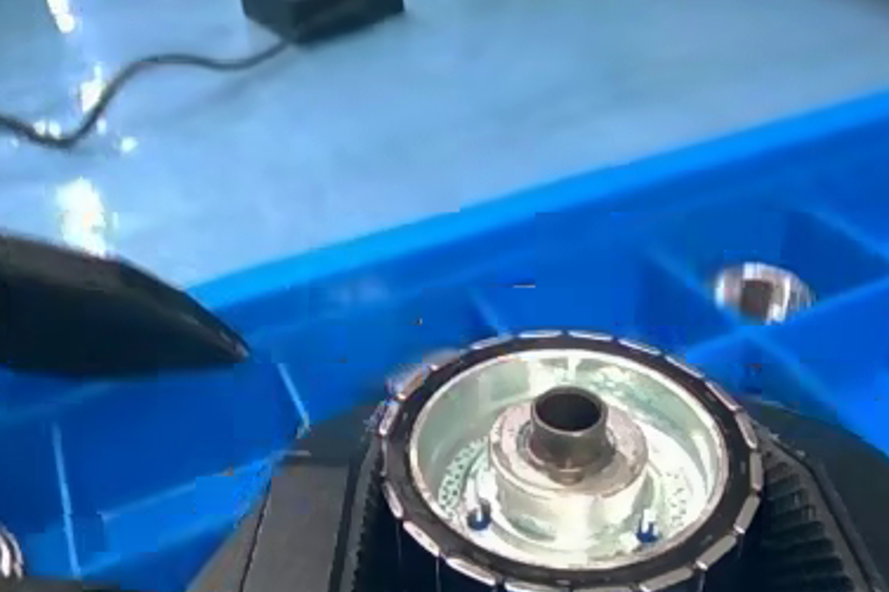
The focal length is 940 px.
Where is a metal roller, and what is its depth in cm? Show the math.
Location: (571, 479)
Edge pixels: (398, 546), (753, 513)
Size in pixels = √((753 − 398)² + (546 − 513)²) = 357 px
Physical size ≈ 3.0 cm
Depth = focal length × physical size / size in pixels = 940 × 3.0 / 357 = 7.9 cm
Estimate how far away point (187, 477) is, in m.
0.24
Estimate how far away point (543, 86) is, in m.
0.48
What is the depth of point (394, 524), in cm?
8.3
